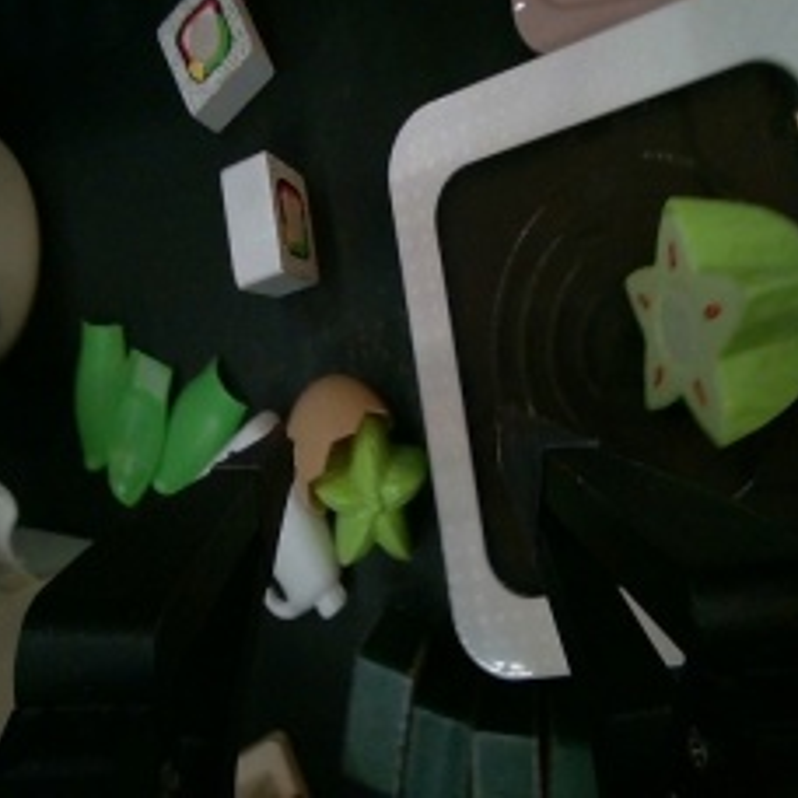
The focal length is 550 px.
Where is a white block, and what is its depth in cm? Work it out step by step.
Position in the image: (215, 57)
Edge pixels: (172, 70), (254, 29)
Span in the image = sqrt((254 - 172)**2 + (70 - 29)**2) = 92 px
Physical span ~ 3.8 cm
Distance from the camera = focal length * physical span / span in the image = 550 * 3.8 / 92 = 22.7 cm
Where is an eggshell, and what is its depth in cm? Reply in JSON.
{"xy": [327, 411], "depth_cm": 20.7}
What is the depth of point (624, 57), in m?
0.178
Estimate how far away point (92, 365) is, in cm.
26.2
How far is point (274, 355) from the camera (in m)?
0.244
